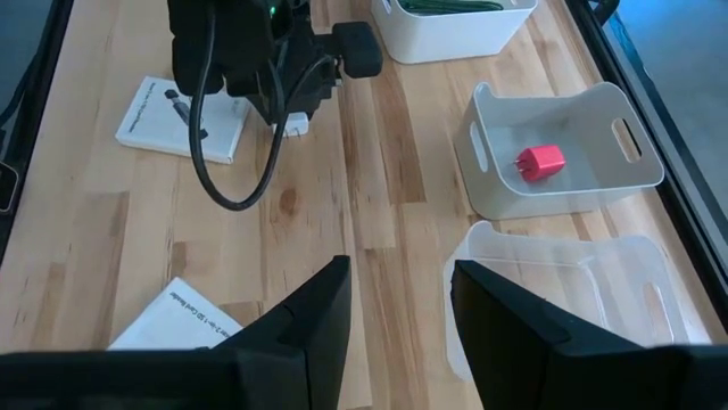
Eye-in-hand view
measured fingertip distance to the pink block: 37.3 cm
